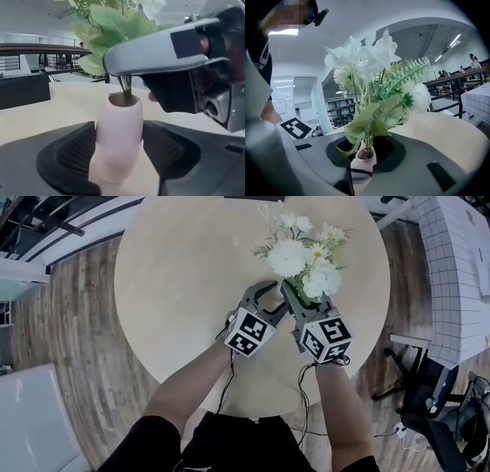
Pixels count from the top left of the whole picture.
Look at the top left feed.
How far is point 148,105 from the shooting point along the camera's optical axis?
14.46 inches

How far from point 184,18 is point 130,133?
19.193ft

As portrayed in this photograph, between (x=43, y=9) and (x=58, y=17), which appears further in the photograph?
(x=58, y=17)

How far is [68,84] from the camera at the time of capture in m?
0.498

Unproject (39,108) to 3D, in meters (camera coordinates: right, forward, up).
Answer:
(-0.263, 0.268, -0.045)

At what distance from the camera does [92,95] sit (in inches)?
16.10

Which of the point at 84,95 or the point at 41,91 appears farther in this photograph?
the point at 84,95

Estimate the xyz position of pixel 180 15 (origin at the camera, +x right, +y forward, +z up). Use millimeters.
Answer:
(2920, 3363, 3850)

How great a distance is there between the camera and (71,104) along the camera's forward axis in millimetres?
321

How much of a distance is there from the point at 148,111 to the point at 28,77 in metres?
0.429

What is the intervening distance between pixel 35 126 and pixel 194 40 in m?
0.316

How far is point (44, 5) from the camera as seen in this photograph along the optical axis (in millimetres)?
2226

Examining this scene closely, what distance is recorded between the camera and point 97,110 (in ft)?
1.020

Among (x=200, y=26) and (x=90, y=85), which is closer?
(x=200, y=26)

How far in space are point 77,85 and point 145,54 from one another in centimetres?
51.8

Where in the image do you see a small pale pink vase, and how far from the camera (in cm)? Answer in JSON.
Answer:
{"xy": [119, 135], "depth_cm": 9.1}

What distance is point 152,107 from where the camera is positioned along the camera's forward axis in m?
0.359

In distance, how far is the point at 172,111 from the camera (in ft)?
0.427
